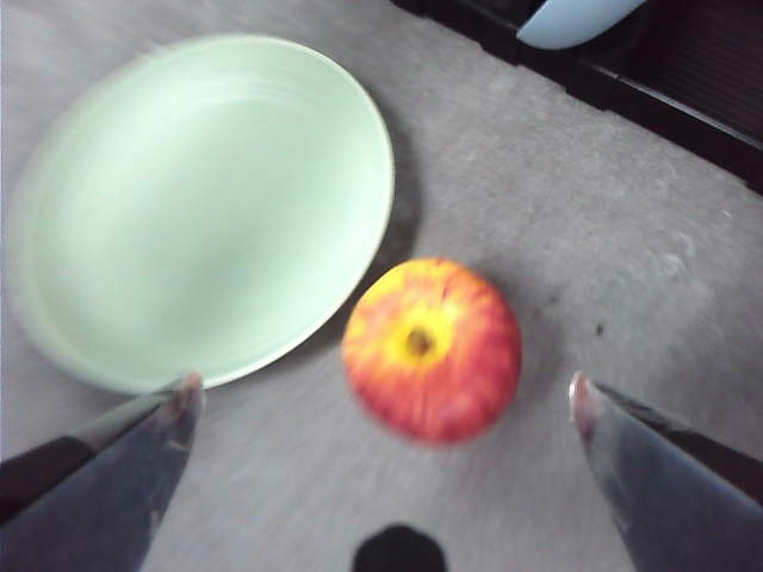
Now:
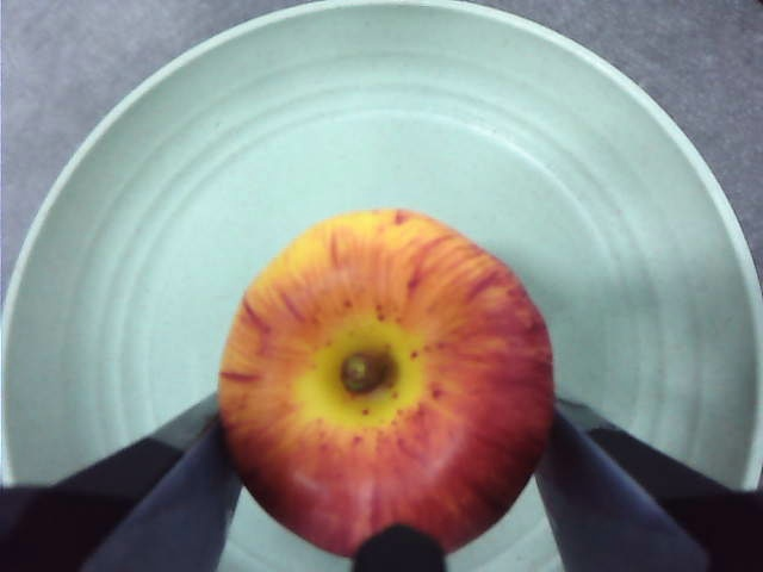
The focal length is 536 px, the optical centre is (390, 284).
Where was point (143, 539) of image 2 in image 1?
on the gripper
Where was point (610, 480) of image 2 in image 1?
on the gripper
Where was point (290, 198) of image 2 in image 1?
[169, 166]
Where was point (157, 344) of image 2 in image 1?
[104, 256]
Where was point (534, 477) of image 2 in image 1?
on the gripper
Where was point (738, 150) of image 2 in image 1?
[398, 92]
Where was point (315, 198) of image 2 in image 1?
[183, 163]
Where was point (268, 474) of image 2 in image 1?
on the gripper
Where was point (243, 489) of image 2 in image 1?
on the gripper
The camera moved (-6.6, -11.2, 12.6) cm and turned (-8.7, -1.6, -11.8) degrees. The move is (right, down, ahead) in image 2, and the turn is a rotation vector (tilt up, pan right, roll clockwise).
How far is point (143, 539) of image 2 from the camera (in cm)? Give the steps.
In image 1: it moves with the camera, so can't triangulate
Depth ~ 6.6 cm
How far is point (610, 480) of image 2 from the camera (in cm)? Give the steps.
In image 1: it moves with the camera, so can't triangulate
Depth ~ 7.8 cm
